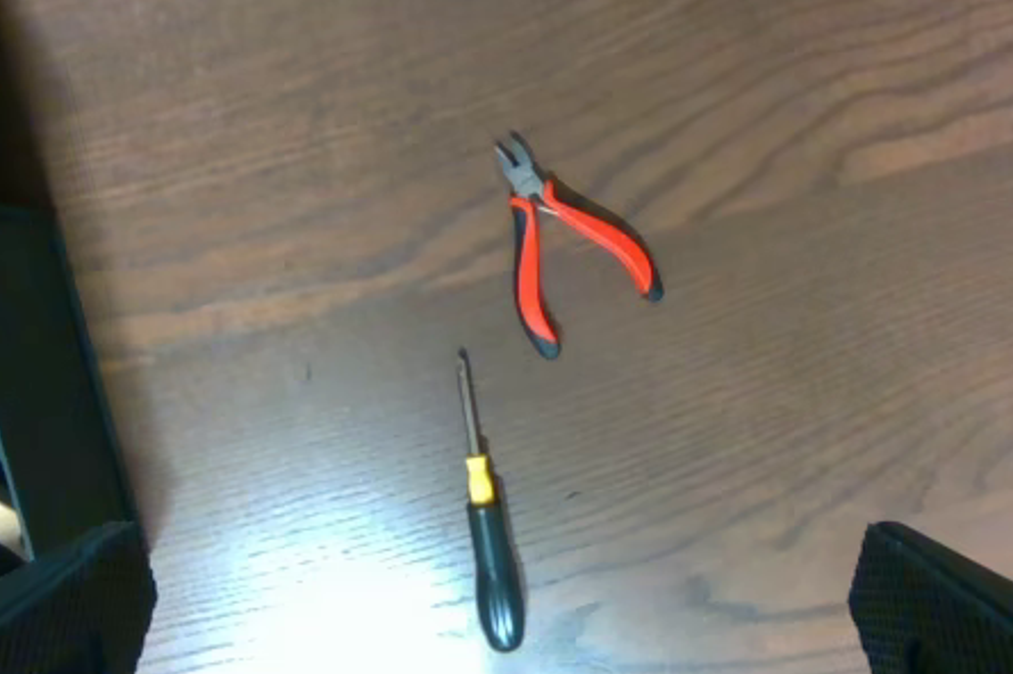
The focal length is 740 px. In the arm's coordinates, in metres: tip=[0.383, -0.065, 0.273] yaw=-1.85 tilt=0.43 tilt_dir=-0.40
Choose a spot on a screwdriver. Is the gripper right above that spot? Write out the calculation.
Screwdriver: at (499, 581)
Where the gripper would land: (468, 381)
Gap right in the picture ≈ 0.015 m
Gap up in the picture ≈ -0.100 m
Picture right, in the arm's axes = (cos(yaw), sin(yaw)) = (cos(-1.85), sin(-1.85)) = (-0.276, -0.961)
Picture up, in the arm's axes = (-sin(yaw), cos(yaw)) = (0.961, -0.276)
Move = gap right × picture right + gap up × picture up = 0.015 × (-0.276, -0.961) + (-0.100) × (0.961, -0.276) = (-0.100, 0.013) m
Target = tip + move = (0.383, -0.065) + (-0.100, 0.013) = (0.283, -0.052) m
Distance to move = √((-0.100)² + 0.013²) = 0.101 m
Lined up (within 0.02 m)? 0.101 ≥ 0.02, so no
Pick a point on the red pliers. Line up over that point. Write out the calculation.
Red pliers: at (536, 187)
Where the gripper would land: (468, 381)
Gap right in the picture ≈ 0.033 m
Gap up in the picture ≈ 0.097 m
Picture right, in the arm's axes = (cos(yaw), sin(yaw)) = (cos(-1.85), sin(-1.85)) = (-0.276, -0.961)
Picture up, in the arm's axes = (-sin(yaw), cos(yaw)) = (0.961, -0.276)
Move = gap right × picture right + gap up × picture up = 0.033 × (-0.276, -0.961) + 0.097 × (0.961, -0.276) = (0.084, -0.058) m
Target = tip + move = (0.383, -0.065) + (0.084, -0.058) = (0.467, -0.123) m
Distance to move = √(0.084² + (-0.058)²) = 0.102 m
Lined up before the move (within 0.02 m)? 0.102 ≥ 0.02, so no
